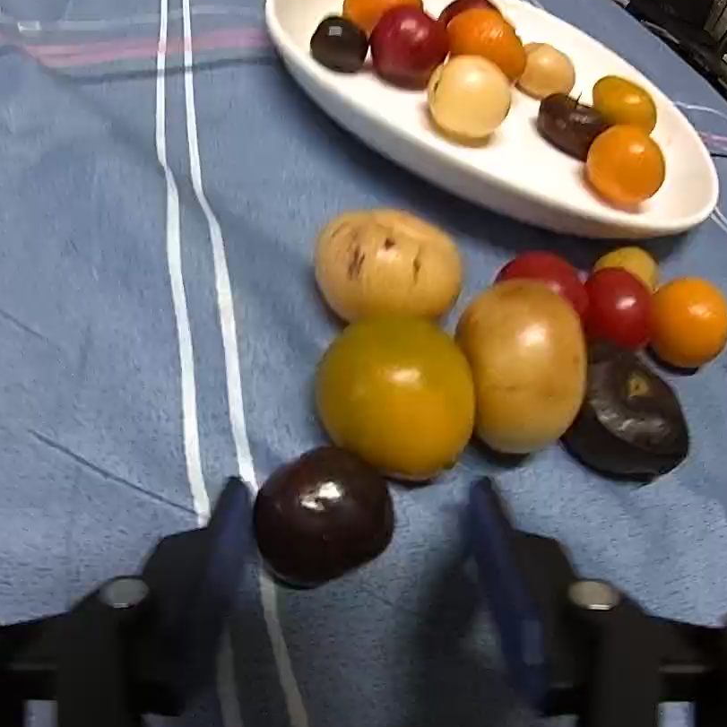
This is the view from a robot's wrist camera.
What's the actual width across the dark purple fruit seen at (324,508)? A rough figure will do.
3 cm.
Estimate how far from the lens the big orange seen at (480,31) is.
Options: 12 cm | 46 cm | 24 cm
24 cm
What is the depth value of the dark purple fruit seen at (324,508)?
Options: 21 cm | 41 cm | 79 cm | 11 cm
11 cm
